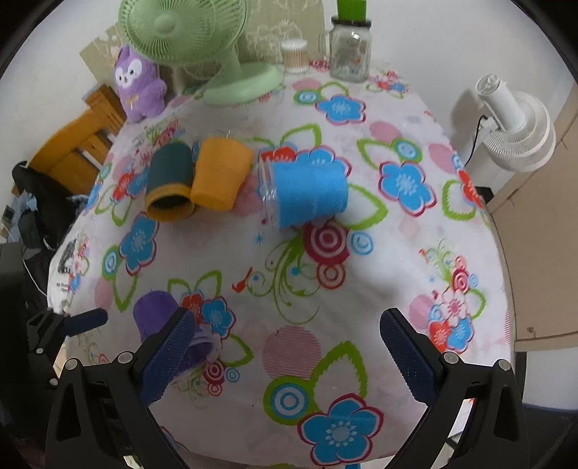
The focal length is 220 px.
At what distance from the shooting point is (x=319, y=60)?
392 mm

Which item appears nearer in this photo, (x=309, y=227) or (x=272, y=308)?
(x=272, y=308)

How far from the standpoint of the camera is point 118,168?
1.141ft

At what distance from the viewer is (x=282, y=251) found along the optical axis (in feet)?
0.78

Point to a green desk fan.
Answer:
(202, 47)

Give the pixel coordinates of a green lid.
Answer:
[352, 10]

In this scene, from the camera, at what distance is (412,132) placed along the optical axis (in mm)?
278

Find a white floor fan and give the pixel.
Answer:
(513, 123)

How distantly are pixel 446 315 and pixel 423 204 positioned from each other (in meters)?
0.14

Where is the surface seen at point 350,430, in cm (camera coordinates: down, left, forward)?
(18.7, -6.5, 16.2)

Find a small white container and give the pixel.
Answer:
(294,54)

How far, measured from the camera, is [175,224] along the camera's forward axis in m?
0.27

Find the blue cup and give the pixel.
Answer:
(307,193)

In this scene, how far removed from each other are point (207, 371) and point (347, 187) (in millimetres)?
240

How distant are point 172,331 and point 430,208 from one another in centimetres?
28.5

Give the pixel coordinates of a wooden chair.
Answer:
(80, 144)

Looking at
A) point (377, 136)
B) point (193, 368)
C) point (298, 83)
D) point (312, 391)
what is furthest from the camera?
point (298, 83)

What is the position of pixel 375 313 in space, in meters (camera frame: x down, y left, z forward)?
(0.067, -0.088, 0.203)

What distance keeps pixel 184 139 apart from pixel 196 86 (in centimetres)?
22.9

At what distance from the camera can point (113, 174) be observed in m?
0.35

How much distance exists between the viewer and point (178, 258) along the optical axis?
25.4 centimetres

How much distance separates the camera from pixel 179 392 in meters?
0.20

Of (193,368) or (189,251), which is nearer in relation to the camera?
(193,368)
